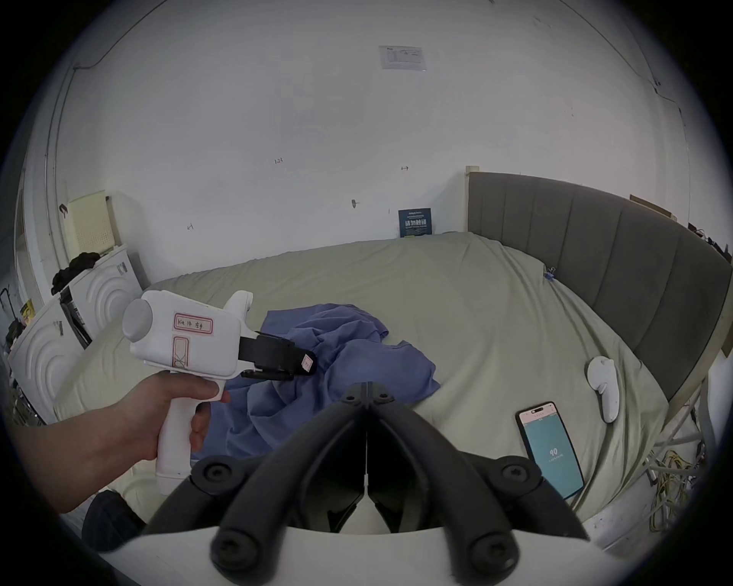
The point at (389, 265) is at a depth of 719 mm.
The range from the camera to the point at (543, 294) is 434 mm.
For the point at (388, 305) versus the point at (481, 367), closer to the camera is the point at (481, 367).
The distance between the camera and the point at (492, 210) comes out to 759 mm.
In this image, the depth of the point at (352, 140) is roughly 870 mm.
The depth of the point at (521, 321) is 390 mm.
